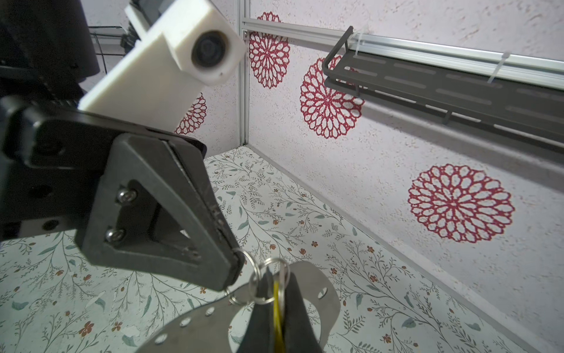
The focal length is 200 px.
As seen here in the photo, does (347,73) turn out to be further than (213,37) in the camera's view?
Yes

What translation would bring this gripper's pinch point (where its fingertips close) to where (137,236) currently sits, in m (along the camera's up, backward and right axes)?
(0.018, -0.012, -0.076)

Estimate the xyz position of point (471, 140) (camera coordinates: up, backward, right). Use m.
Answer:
(0.056, -0.374, 0.362)

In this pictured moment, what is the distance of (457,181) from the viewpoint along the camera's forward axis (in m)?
0.409

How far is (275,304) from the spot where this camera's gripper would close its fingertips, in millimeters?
25

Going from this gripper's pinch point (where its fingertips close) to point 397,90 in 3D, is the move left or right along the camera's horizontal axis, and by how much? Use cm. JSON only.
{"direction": "right", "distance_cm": 19.1}

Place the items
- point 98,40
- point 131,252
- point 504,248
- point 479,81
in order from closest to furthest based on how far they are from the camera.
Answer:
1. point 131,252
2. point 479,81
3. point 504,248
4. point 98,40

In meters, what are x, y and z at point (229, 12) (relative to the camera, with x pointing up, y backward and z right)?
(0.489, -0.647, -0.167)

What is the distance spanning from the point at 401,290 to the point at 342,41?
521 millimetres

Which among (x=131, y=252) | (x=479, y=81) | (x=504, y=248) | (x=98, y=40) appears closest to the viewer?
(x=131, y=252)

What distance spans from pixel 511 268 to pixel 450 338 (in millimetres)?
180

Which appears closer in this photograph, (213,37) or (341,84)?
(213,37)

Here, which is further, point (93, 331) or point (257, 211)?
point (257, 211)

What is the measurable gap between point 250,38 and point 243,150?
384 mm

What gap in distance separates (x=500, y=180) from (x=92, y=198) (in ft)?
1.851

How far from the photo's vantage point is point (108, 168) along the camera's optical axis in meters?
0.092

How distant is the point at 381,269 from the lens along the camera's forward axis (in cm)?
46.8

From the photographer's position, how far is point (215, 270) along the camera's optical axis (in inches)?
3.43

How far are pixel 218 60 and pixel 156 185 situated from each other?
0.073 m

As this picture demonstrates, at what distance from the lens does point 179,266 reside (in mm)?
91

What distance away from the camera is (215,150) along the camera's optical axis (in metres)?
0.849

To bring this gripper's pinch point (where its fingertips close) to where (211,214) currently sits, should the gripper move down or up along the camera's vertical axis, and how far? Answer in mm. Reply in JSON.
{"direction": "up", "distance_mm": 31}

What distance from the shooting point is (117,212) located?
9.3 cm

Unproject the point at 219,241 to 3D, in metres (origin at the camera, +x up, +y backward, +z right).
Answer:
(-0.029, -0.089, -0.027)

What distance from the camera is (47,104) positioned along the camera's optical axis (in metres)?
0.082

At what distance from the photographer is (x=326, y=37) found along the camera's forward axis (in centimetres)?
47.7

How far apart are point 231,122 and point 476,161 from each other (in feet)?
2.527
